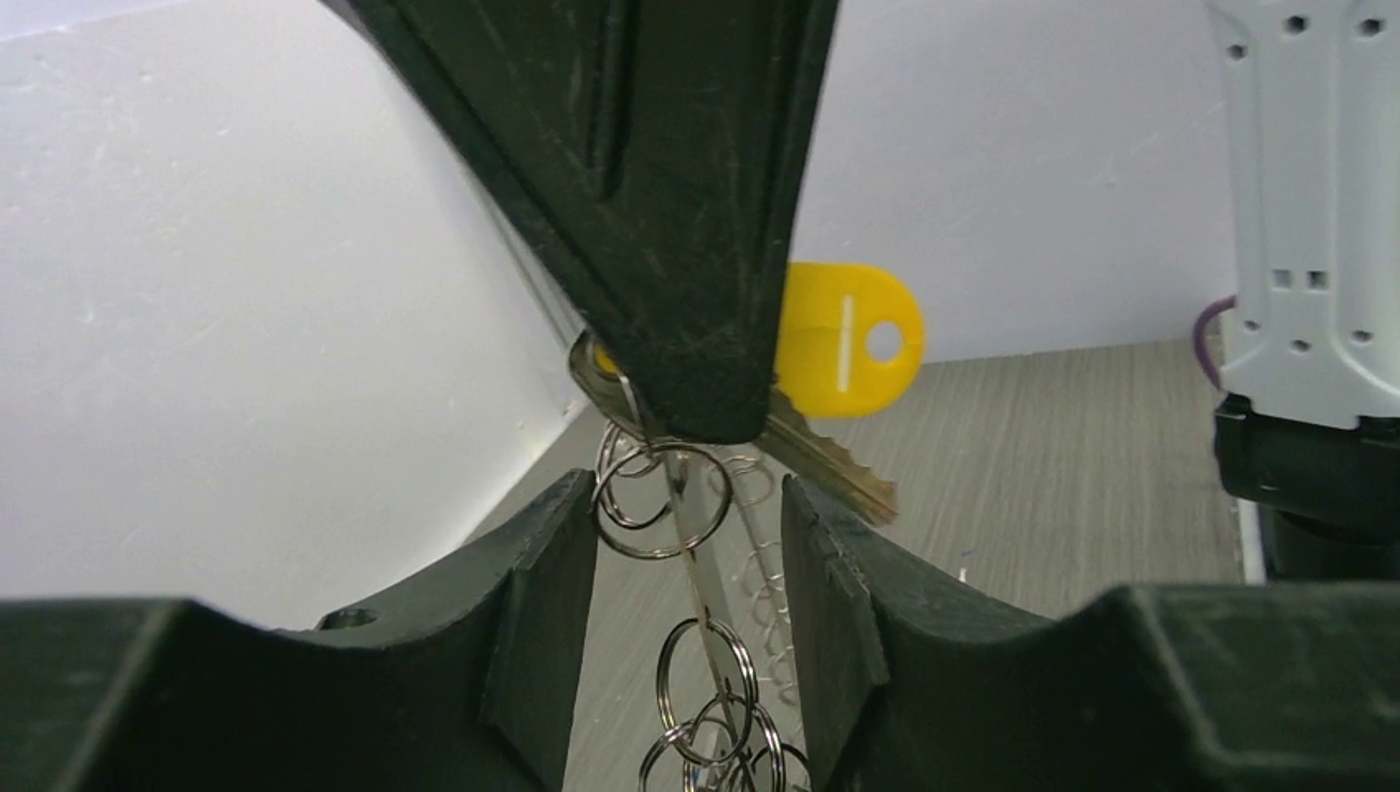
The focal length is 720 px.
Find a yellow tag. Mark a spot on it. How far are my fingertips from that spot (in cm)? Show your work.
Where the fingertips would meet: pixel (687, 486), depth ≈ 14.9 cm
Yellow tag: pixel (842, 297), depth ≈ 9.7 cm
Ahead = object depth - fingertip depth = 9.7 - 14.9 = -5.2 cm
Right of the fingertips ≈ 2.2 cm
Down from the fingertips ≈ -3.2 cm
Total distance = √(ahead² + right² + down²) = √((-5.2)² + 2.2² + (-3.2)²) = 6.5 cm
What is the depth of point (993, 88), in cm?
57.1
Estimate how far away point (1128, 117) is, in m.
0.54
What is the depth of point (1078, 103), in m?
0.55
